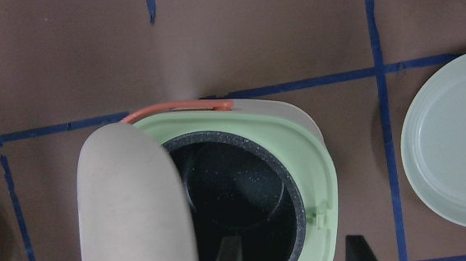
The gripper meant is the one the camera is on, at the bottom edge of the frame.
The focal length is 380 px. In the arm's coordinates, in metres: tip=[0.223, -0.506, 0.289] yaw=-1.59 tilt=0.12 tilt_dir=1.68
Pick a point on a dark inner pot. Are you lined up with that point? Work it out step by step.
Dark inner pot: at (246, 201)
Spot straight below the gripper: (300, 184)
Offset right in the picture ≈ -0.058 m
Offset up in the picture ≈ -0.051 m
Picture right, in the arm's axes = (cos(yaw), sin(yaw)) = (cos(-1.59), sin(-1.59)) = (-0.019, -1.000)
Picture up, in the arm's axes = (-sin(yaw), cos(yaw)) = (1.000, -0.019)
Move = offset right * picture right + offset up * picture up = -0.058 * (-0.019, -1.000) + (-0.051) * (1.000, -0.019) = (-0.050, 0.059) m
New position = tip + move = (0.223, -0.506) + (-0.050, 0.059) = (0.173, -0.447) m
Length of the move = sqrt((-0.050)^2 + 0.059^2) = 0.077 m
Lined up (within 0.02 m)? 0.077 >= 0.02, so no
